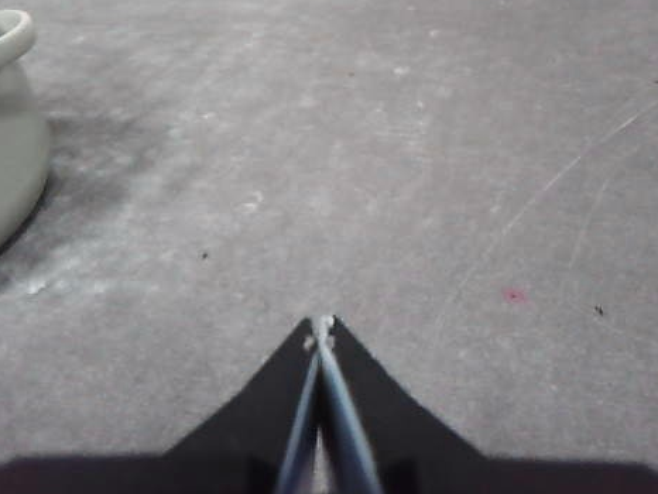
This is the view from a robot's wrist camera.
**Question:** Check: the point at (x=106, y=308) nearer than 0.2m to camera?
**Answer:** No

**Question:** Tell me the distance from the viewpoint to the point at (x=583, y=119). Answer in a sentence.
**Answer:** The point at (x=583, y=119) appears at a camera distance of 0.42m.

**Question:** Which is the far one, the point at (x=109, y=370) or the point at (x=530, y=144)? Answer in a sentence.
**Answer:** Of the point at (x=109, y=370) and the point at (x=530, y=144), the one with the larger depth is the point at (x=530, y=144).

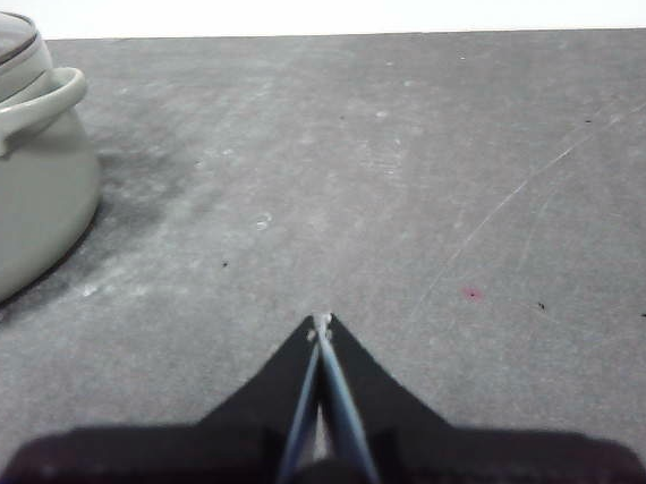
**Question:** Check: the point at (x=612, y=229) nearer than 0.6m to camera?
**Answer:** Yes

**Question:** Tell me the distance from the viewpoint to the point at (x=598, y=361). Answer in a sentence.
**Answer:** The point at (x=598, y=361) appears at a camera distance of 0.25m.

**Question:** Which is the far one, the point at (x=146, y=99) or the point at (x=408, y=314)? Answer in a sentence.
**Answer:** Of the point at (x=146, y=99) and the point at (x=408, y=314), the one with the larger depth is the point at (x=146, y=99).

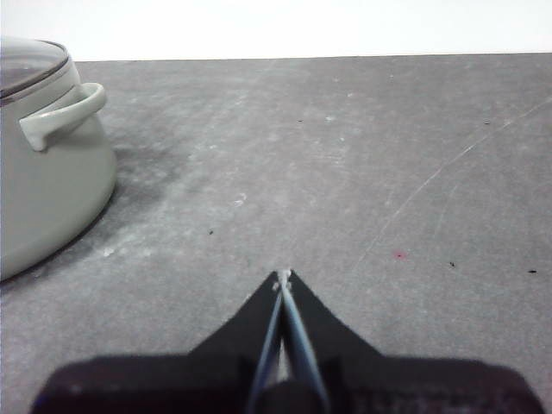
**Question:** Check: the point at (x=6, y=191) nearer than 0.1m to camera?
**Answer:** No

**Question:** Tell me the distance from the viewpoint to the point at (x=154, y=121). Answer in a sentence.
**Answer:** The point at (x=154, y=121) appears at a camera distance of 0.55m.

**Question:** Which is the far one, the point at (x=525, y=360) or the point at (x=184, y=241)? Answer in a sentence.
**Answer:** Of the point at (x=525, y=360) and the point at (x=184, y=241), the one with the larger depth is the point at (x=184, y=241).

